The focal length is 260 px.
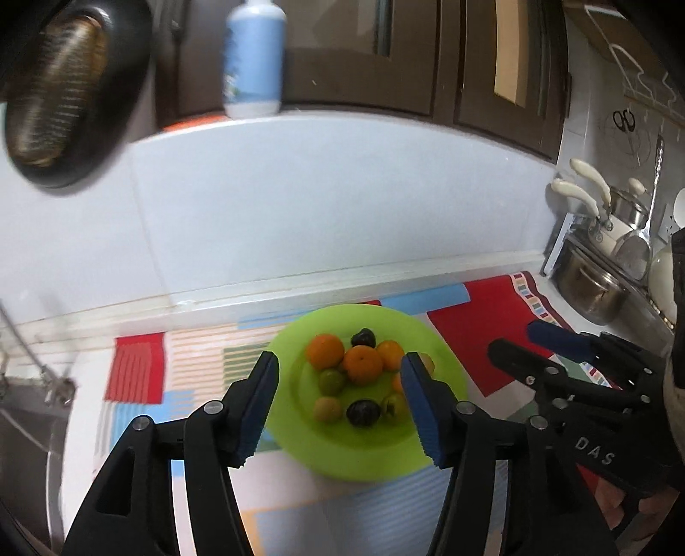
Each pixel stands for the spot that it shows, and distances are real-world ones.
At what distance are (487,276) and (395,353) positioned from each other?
0.268 meters

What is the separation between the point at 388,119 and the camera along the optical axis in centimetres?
25.3

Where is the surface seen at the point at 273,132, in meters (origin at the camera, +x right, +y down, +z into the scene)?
(-0.062, -0.149, 0.211)

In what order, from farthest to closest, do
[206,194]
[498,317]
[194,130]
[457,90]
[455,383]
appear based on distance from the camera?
[498,317] > [457,90] > [455,383] > [206,194] > [194,130]

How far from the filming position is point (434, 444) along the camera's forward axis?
0.070 m

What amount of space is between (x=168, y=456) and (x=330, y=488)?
0.567 ft

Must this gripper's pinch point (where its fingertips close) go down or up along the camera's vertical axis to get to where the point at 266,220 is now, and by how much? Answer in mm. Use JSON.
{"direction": "up", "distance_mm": 109}

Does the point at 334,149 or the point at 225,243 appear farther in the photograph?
the point at 225,243

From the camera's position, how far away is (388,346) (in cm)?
27.5

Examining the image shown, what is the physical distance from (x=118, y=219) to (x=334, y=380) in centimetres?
28.8

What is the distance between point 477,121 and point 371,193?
9.70 inches

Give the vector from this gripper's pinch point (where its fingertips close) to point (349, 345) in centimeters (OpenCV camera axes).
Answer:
(1.1, 3.0, 17.5)

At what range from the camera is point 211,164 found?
8.25 inches

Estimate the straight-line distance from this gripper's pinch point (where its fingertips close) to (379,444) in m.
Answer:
0.137

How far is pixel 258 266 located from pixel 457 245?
0.292 meters

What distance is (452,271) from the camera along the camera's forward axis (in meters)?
0.383

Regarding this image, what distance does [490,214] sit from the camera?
0.354m

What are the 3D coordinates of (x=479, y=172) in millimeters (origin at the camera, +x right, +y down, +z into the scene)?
(194, -164, 302)

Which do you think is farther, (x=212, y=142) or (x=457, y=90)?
(x=457, y=90)

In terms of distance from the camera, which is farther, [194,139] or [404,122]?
[404,122]

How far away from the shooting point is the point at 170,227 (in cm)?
23.1

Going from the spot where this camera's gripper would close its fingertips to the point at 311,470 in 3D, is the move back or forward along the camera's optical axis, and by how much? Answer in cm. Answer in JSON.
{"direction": "forward", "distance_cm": 6.2}

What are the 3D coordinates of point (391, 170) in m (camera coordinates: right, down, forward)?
(0.059, -0.135, 0.271)

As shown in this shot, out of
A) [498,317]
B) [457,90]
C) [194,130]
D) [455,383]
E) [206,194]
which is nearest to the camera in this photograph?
[194,130]

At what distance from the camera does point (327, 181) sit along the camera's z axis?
25.9 cm

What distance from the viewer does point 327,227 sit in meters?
0.294

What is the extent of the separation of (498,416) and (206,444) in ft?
0.971
